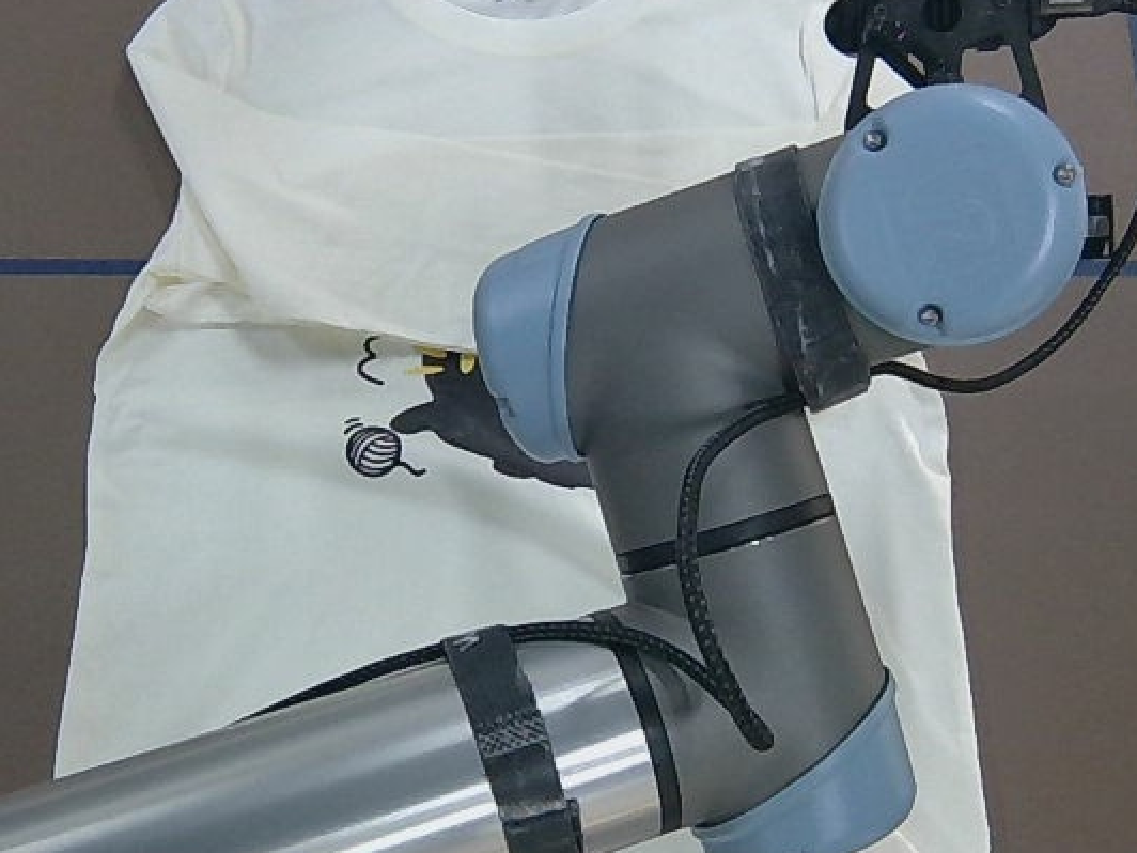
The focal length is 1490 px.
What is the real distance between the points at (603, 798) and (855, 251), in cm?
18.0
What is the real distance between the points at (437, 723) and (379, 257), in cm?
48.6
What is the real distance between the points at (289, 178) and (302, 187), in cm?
1.0
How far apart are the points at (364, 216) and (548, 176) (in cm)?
11.4
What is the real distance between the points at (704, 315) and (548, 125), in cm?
49.9
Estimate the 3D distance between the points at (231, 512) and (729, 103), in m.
0.397
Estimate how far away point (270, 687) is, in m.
0.805
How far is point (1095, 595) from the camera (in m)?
0.830
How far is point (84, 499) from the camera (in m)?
0.847
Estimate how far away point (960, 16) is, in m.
0.571
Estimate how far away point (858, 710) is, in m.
0.469
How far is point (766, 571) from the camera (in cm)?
46.7
